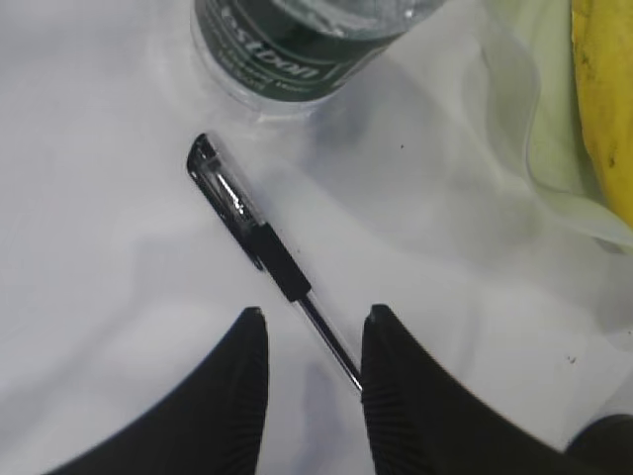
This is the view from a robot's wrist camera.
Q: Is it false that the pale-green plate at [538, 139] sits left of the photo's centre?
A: yes
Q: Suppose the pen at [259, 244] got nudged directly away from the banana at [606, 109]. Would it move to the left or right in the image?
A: left
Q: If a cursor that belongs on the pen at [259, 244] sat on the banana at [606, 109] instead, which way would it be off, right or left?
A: right
